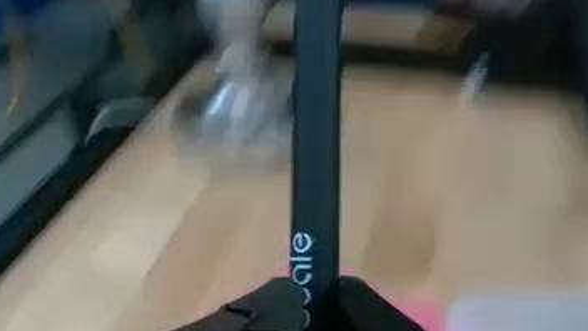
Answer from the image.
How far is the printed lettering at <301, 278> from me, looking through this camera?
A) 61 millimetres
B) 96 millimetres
B
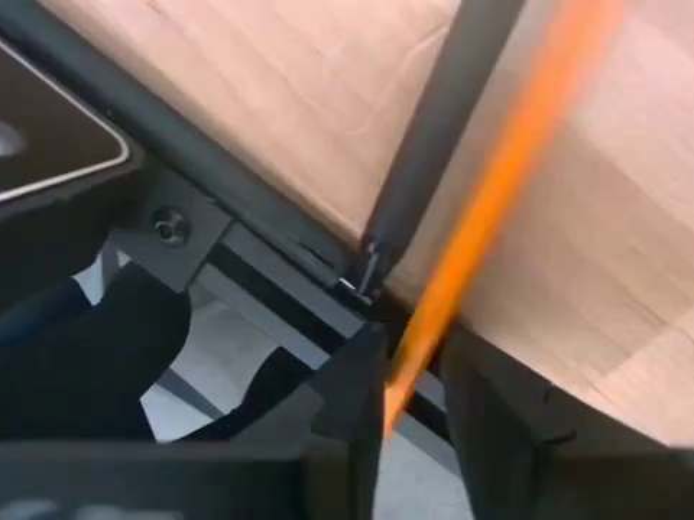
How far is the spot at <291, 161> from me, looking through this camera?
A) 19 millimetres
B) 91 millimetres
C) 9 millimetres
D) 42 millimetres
B
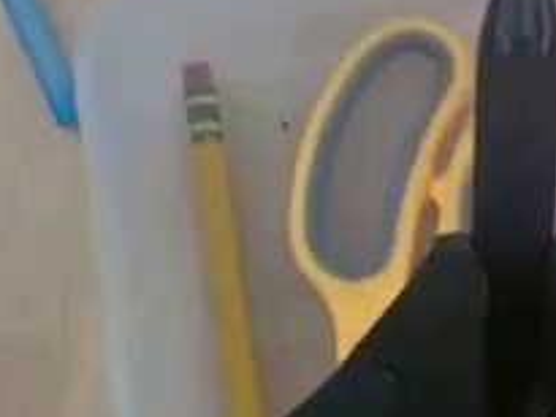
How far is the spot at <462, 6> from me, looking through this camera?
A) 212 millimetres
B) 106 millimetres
A
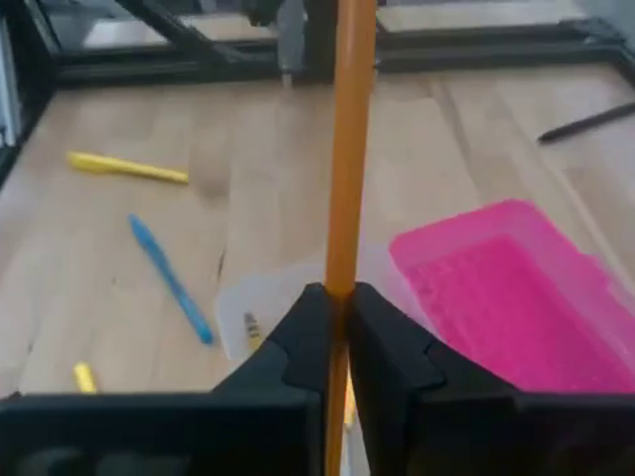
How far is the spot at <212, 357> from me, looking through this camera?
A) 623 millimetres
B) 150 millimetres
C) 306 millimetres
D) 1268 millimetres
C
